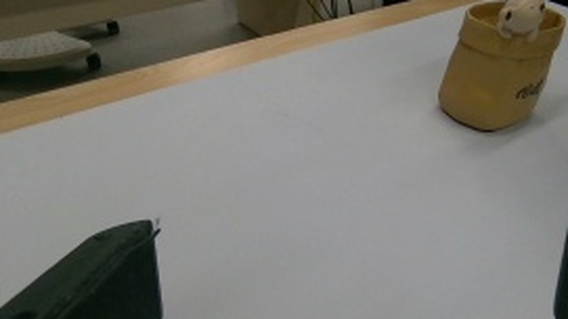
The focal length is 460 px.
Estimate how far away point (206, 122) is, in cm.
36.2
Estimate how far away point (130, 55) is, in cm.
182.1
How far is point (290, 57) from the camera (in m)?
0.451
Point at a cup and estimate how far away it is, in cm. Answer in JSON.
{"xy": [499, 64], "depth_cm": 32.4}
